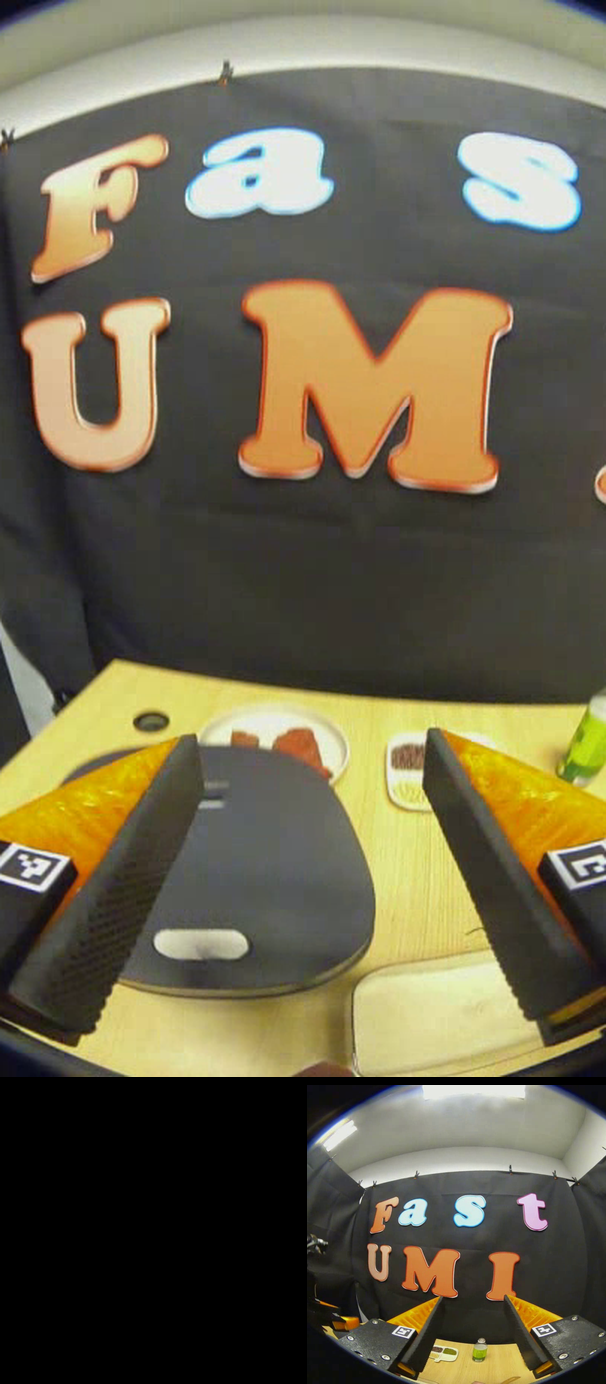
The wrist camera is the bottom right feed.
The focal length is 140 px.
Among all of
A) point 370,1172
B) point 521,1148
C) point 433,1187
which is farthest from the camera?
point 370,1172

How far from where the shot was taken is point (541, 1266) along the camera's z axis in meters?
0.592

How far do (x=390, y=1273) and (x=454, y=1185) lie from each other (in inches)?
32.57

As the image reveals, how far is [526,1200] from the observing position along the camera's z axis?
29.98 inches

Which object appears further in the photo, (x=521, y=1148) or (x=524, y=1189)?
(x=521, y=1148)

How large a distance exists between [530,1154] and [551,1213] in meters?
2.071

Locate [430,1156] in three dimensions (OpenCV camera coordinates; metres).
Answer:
(-0.511, -1.572, 1.952)

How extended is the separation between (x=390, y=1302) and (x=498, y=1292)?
2.349 ft

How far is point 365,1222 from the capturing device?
3.034 feet

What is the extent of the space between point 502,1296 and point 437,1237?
0.524 meters

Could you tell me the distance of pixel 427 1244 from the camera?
2.573ft

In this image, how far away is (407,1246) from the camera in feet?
2.665

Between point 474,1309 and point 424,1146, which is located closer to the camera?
point 474,1309

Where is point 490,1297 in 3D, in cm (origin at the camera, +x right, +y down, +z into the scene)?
(16.4, 37.3, 60.0)

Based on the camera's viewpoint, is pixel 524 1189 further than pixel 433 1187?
No

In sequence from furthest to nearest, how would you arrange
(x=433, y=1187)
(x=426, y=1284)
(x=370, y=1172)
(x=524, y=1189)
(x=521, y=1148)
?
(x=370, y=1172)
(x=521, y=1148)
(x=433, y=1187)
(x=524, y=1189)
(x=426, y=1284)

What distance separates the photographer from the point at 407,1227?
86.6 cm

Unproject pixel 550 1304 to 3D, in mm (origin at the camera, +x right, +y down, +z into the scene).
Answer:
(504, 444, 491)

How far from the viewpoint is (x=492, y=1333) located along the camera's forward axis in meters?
0.514

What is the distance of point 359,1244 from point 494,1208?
106.3 centimetres

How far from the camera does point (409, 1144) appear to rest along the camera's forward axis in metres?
1.924

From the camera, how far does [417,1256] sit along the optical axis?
2.517 feet

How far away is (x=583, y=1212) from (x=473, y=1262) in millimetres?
890
